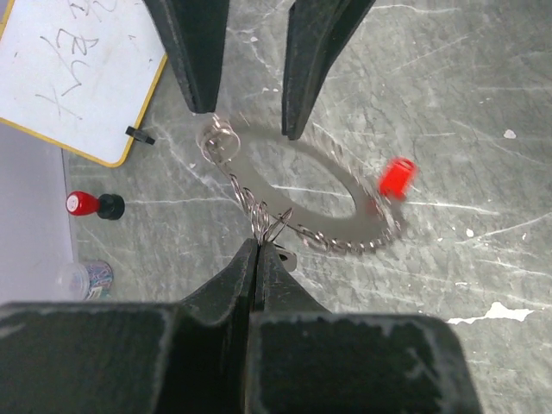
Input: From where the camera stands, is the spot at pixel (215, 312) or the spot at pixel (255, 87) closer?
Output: the spot at pixel (215, 312)
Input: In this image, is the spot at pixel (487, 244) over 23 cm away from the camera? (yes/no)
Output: yes
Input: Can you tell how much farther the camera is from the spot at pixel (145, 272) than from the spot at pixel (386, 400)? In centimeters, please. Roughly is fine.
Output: 47 cm
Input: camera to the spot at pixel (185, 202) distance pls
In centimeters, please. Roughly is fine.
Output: 49 cm
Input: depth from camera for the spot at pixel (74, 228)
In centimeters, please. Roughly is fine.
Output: 57 cm
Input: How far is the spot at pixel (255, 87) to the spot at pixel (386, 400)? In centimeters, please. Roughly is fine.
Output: 47 cm
